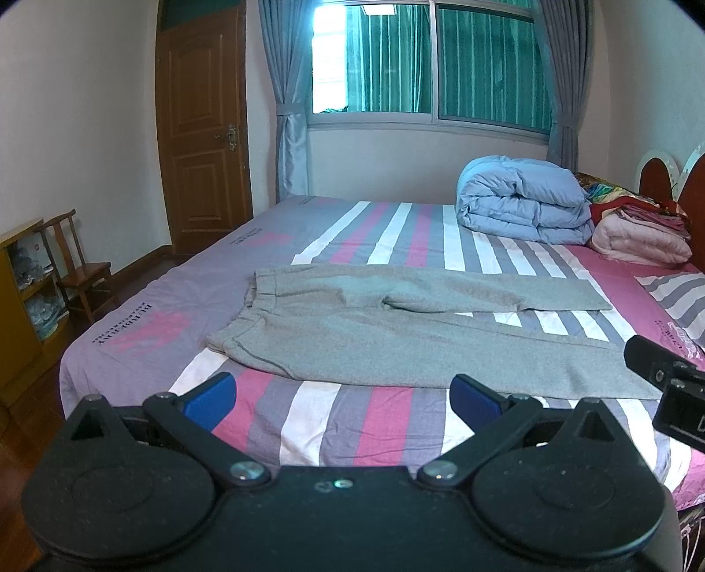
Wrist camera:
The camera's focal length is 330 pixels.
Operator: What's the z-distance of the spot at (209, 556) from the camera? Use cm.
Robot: about 3.6 cm
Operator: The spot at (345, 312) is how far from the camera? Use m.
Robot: about 0.633 m
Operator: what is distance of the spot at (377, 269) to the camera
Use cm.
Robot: about 80.0 cm
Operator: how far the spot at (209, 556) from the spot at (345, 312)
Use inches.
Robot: about 23.5 in
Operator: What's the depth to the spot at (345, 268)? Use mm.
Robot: about 806 mm
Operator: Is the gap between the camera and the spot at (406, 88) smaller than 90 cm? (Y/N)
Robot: N
